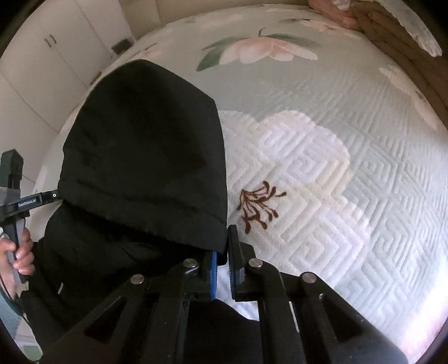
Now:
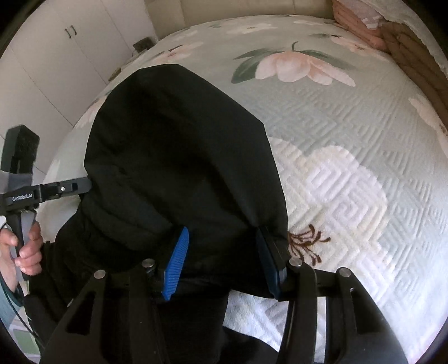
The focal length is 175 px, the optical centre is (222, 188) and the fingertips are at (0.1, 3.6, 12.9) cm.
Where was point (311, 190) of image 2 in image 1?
[264, 150]
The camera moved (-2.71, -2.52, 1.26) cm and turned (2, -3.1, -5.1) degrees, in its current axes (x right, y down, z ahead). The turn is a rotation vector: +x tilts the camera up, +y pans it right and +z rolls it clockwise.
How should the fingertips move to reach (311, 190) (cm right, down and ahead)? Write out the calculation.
Same point in image 1: (264, 150)
Lens distortion: too large to triangulate
Estimated depth ≈ 12.9 cm
Right of the camera ≈ 7.3 cm
Down from the camera ≈ 0.2 cm
From the fingertips = (right, down, depth) - fingertips = (7.3, 0.2, 12.9) - (0.1, 3.6, 12.9) = (7.2, -3.4, 0.0) cm
Between the fingers? no
